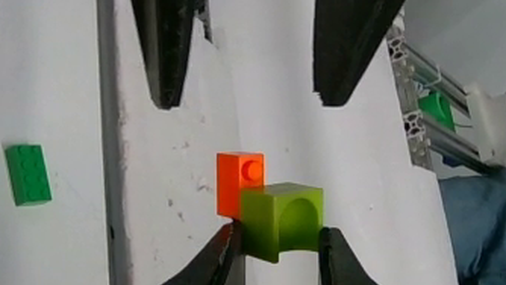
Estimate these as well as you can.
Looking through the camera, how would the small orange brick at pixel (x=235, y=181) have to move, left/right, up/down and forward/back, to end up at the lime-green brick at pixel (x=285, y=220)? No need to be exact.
12 mm to the right, 9 mm down, 7 mm back.
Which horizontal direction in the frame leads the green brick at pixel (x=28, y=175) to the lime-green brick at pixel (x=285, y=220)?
Right.
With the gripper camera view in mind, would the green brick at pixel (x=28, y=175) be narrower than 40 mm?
Yes.
